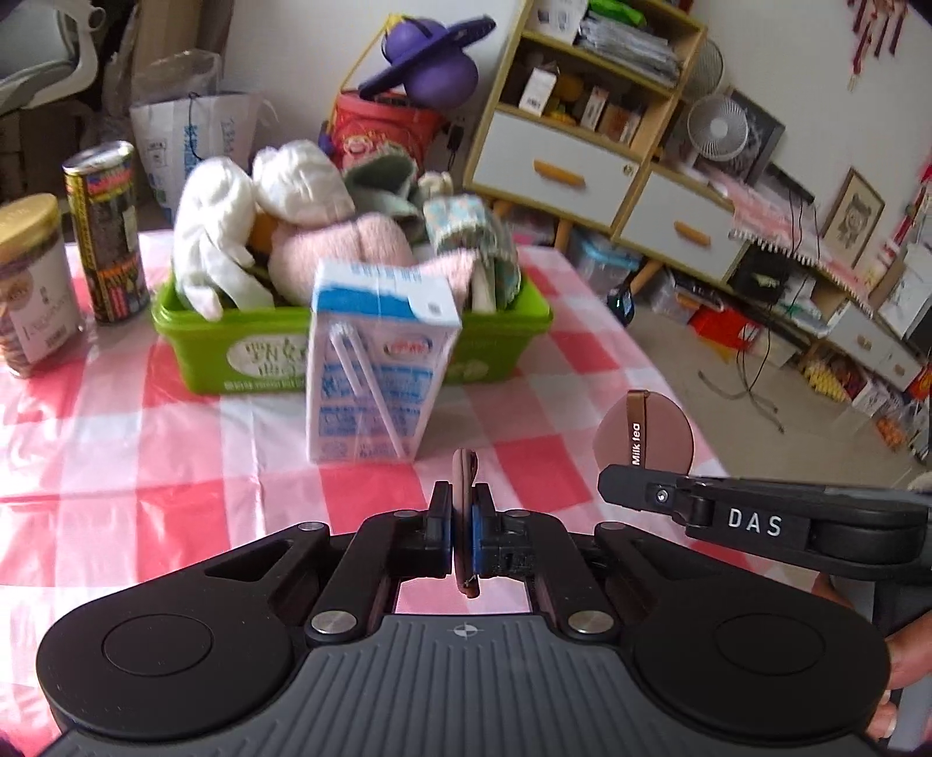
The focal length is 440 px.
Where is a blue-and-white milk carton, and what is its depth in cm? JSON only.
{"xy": [376, 361], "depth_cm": 18.9}
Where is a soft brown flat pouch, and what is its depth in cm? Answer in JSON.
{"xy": [465, 466], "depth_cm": 12.5}
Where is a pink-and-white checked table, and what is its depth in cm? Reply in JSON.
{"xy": [175, 466], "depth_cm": 19.9}
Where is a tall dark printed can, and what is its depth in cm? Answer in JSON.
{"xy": [108, 233], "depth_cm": 20.3}
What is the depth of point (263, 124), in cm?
97.0
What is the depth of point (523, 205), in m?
1.015
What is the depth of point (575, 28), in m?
0.650
